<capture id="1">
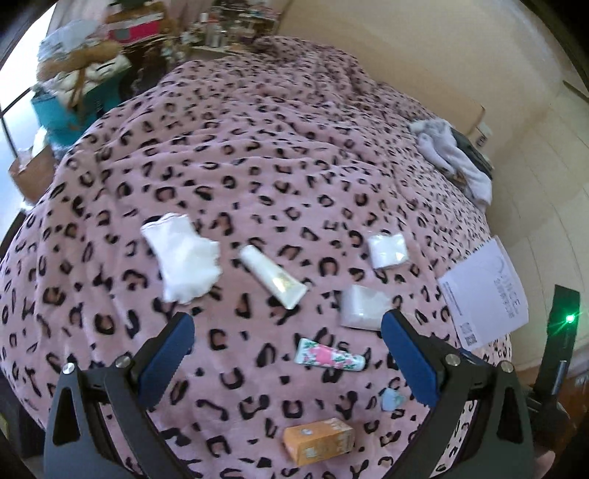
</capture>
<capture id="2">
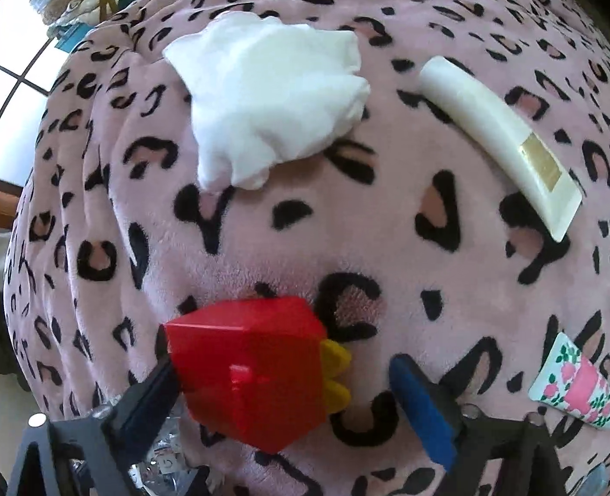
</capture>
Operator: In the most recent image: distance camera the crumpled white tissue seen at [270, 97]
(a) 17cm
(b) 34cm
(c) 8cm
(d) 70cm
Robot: (c)
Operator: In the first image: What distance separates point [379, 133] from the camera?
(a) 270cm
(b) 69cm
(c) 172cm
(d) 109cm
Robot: (b)
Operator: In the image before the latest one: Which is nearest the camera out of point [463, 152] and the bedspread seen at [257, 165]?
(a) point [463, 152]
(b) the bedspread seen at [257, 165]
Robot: (b)
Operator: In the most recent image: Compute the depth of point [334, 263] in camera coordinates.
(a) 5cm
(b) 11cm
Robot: (b)
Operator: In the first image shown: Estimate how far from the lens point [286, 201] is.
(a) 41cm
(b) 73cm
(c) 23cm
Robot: (a)
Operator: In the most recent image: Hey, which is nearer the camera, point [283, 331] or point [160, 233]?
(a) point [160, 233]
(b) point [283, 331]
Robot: (b)
